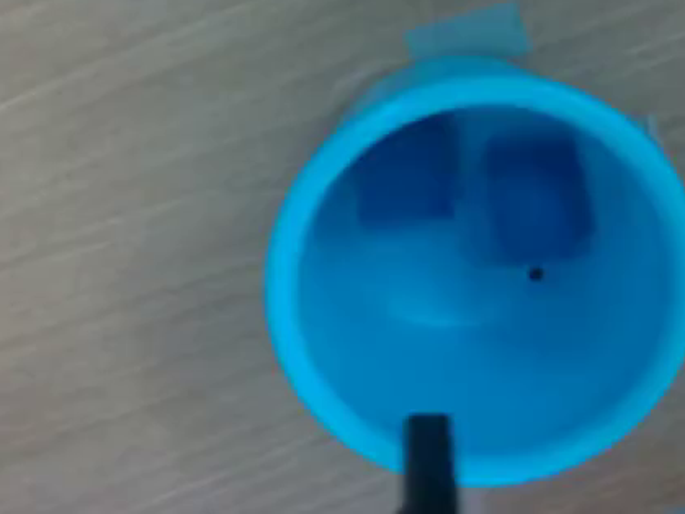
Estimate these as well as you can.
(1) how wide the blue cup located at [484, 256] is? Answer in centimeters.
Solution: Looks like 9.9 centimeters.
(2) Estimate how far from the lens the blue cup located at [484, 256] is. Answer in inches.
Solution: Around 11.5 inches.
